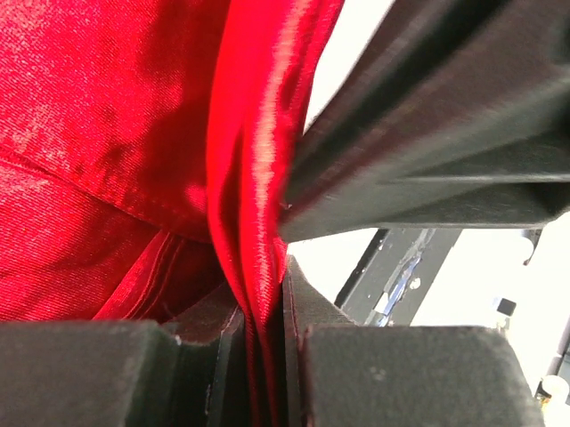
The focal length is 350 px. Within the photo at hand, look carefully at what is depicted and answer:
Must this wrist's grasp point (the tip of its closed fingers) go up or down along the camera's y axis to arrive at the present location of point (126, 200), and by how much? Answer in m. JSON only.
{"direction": "up", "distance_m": 0.024}

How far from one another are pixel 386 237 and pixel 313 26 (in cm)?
18.0

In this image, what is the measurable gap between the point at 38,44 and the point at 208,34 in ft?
0.15

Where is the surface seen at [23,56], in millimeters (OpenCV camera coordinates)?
(-60, -37, 79)

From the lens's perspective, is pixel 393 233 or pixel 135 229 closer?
pixel 135 229

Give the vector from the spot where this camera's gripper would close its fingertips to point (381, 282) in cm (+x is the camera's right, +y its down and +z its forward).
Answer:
(7.7, 3.0, 11.3)

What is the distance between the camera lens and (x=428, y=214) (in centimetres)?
10.0

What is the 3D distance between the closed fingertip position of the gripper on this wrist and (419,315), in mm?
239

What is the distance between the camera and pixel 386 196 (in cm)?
8.8

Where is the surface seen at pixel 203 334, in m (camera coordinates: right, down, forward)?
(-0.016, 0.023, 0.068)

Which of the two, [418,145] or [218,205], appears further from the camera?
[218,205]

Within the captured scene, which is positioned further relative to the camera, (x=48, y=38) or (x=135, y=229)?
(x=135, y=229)

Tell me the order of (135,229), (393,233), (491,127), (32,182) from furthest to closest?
1. (393,233)
2. (135,229)
3. (32,182)
4. (491,127)

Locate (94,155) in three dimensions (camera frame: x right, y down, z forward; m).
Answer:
(-0.052, -0.017, 0.094)

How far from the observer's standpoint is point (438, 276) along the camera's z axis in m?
0.35

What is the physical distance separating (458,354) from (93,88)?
0.330 ft

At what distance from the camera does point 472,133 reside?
6.4 centimetres

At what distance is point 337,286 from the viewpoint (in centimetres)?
21.4

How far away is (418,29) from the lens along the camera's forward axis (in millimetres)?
70

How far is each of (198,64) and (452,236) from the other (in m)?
0.31

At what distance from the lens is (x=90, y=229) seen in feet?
0.32

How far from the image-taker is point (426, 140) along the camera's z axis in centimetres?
6.7

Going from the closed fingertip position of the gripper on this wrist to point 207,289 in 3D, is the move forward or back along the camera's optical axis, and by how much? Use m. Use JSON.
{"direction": "back", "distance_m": 0.020}

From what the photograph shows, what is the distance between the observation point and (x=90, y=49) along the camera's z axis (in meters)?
0.09

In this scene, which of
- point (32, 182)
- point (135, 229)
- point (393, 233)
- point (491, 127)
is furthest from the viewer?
point (393, 233)

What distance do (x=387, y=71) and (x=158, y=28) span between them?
66 millimetres
